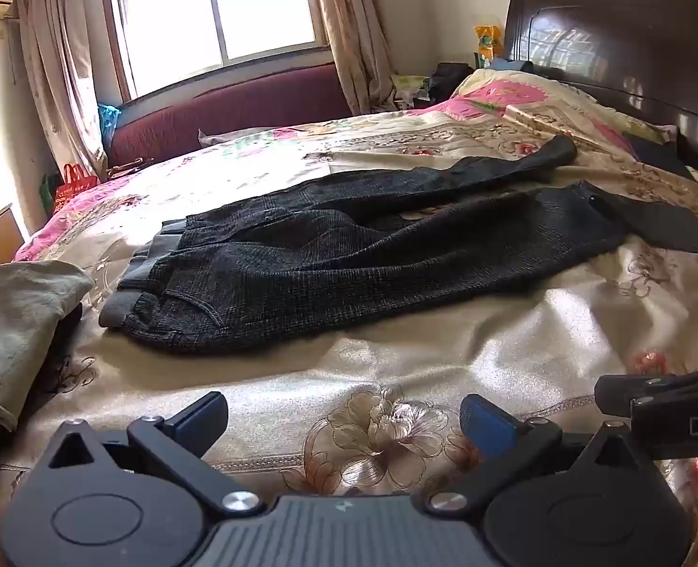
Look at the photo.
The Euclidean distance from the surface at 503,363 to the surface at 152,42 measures 283.1 centimeters.
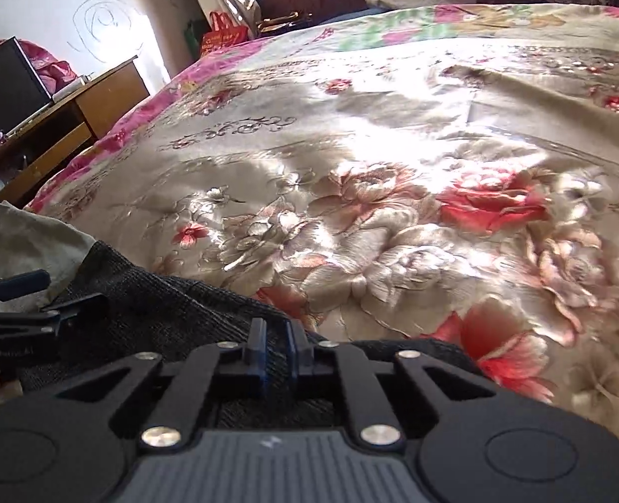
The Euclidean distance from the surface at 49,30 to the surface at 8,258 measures 184.8 centimeters.
